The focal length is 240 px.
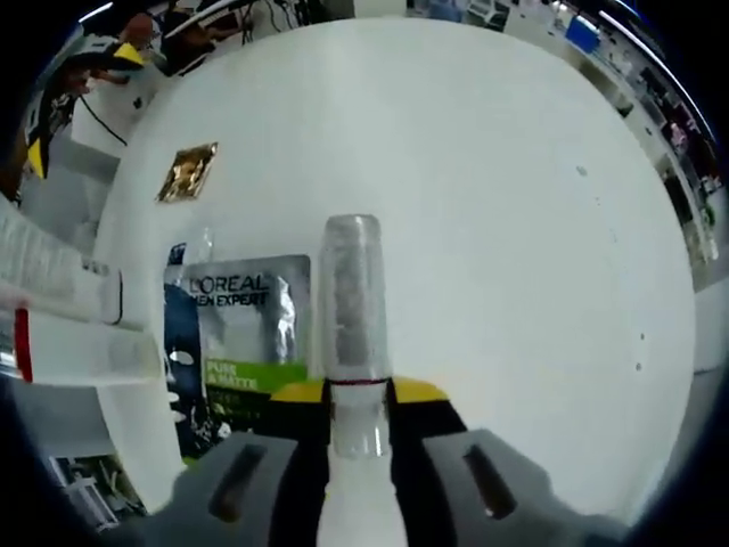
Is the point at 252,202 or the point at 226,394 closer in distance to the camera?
the point at 226,394

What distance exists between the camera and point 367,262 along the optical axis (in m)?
0.11

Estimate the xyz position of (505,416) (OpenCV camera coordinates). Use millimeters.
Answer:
(90, 91, 111)

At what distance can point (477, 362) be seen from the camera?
121 mm

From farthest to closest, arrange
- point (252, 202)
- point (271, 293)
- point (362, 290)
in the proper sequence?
point (252, 202) → point (271, 293) → point (362, 290)

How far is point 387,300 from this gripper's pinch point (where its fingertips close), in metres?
0.04

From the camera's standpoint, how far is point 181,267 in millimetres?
138

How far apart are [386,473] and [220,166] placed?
0.26m

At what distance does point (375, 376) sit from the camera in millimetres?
100

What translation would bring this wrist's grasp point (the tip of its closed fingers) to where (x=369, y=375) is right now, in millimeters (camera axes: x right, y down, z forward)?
(-8, -10, -28)

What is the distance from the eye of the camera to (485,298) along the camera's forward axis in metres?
0.13

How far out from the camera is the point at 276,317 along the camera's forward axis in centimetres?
12.7

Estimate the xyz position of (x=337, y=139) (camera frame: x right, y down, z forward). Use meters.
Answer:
(-0.020, -0.103, 0.166)

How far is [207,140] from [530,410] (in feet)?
1.17

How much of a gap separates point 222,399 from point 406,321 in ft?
0.40

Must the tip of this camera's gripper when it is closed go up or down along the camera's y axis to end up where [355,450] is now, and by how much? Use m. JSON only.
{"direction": "down", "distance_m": 0.029}

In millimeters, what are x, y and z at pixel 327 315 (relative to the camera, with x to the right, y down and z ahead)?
(-16, 20, 109)

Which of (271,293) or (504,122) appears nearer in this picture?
(271,293)

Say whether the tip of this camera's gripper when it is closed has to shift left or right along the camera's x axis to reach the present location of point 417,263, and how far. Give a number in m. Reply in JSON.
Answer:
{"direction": "right", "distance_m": 0.021}

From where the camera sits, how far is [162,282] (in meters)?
0.14

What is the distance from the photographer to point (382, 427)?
0.307 feet

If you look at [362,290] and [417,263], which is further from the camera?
[417,263]

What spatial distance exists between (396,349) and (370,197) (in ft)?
0.31

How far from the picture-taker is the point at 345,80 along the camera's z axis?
19.2cm

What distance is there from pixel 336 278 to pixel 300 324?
1.45 inches

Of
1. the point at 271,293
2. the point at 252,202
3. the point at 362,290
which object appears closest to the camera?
the point at 362,290

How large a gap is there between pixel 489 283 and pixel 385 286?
0.07m
